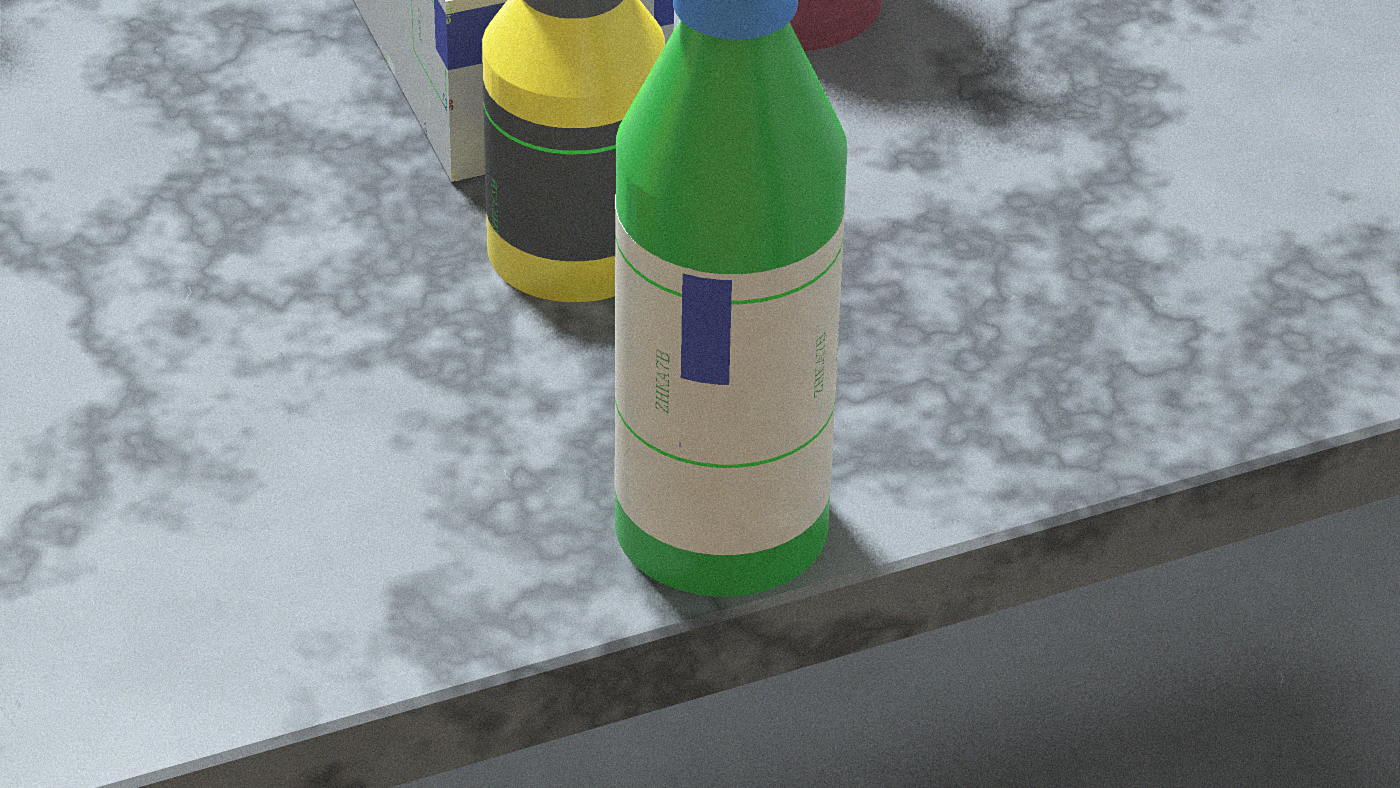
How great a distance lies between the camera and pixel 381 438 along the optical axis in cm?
108.6

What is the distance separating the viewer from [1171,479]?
1078 millimetres

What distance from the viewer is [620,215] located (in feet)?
3.224

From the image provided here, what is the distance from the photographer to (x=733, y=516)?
3.352 feet

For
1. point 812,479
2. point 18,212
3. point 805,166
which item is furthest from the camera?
point 18,212

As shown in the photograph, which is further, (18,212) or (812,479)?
(18,212)

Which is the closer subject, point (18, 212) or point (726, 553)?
point (726, 553)

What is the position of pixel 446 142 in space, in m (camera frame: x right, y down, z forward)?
(-0.075, -0.074, 1.167)

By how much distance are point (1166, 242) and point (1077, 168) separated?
42 mm

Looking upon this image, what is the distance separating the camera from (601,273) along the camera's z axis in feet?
3.695

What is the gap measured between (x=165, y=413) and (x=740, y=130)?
222 mm

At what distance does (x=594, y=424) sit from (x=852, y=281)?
0.318ft

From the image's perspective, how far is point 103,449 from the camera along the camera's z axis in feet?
3.545

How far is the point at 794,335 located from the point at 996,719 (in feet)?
4.062

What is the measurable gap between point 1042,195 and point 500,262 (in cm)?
16.4

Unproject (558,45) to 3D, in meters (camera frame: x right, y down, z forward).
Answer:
(-0.039, -0.095, 1.082)

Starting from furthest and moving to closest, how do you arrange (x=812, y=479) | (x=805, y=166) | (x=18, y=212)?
1. (x=18, y=212)
2. (x=812, y=479)
3. (x=805, y=166)

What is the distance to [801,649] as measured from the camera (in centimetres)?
105.6

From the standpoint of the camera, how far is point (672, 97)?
0.955 meters

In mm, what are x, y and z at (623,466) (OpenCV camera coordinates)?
(-20, 19, 1033)

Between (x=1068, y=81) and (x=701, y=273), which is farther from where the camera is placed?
(x=1068, y=81)

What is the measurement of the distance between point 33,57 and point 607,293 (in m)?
0.211

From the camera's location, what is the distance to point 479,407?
1.096 m
